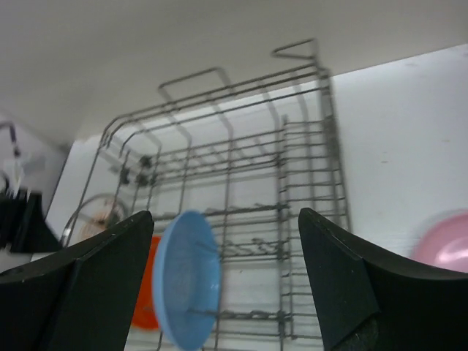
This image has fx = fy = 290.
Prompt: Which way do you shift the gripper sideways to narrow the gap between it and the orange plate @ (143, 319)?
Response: Left

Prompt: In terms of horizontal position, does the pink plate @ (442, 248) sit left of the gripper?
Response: Nope

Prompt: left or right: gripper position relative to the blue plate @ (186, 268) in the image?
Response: Right

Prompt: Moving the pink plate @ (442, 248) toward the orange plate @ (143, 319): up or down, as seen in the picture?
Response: Down

